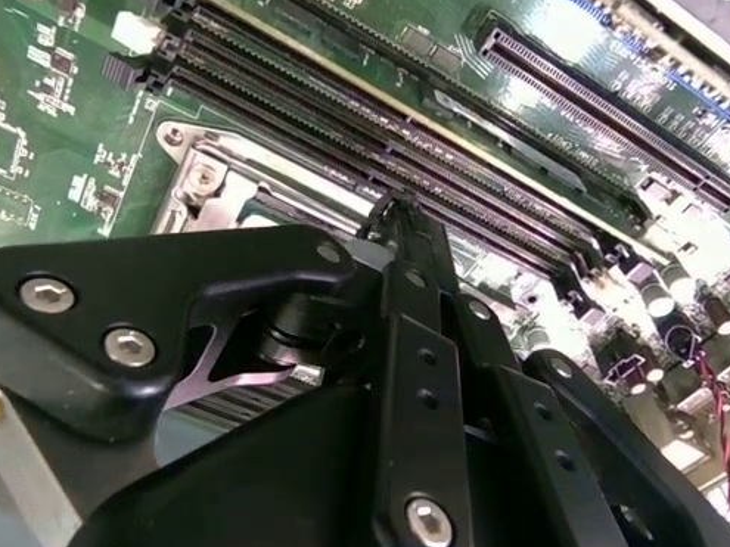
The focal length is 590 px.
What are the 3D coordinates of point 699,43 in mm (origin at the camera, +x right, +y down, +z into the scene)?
(48, -33, 83)

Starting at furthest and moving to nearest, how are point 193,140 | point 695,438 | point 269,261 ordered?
point 695,438 → point 193,140 → point 269,261

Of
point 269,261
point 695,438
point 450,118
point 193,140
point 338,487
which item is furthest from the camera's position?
point 695,438

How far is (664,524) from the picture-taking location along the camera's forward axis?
0.303 ft

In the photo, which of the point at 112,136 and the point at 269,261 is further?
the point at 112,136

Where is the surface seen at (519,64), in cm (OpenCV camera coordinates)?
(3.8, -5.1, 14.3)

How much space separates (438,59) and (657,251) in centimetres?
7.7

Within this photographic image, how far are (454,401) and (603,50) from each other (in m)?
0.11

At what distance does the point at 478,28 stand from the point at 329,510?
0.12 m

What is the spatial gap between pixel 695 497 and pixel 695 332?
0.383 ft

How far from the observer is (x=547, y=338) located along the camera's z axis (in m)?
0.21

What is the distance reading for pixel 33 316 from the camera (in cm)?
7.0

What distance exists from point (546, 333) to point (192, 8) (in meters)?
0.15

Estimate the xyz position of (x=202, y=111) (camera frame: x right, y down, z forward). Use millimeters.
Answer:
(-45, -45, 162)

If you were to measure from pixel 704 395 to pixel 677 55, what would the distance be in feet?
0.54

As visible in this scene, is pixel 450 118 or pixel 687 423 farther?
pixel 687 423

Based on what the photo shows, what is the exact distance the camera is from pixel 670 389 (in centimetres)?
21.6

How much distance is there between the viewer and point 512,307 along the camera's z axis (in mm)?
197

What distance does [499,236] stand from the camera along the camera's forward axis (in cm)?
18.1

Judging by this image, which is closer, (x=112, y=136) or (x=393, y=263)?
(x=393, y=263)

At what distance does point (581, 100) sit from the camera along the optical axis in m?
0.15

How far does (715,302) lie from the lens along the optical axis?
19.8 cm

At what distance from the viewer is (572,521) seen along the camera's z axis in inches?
2.87
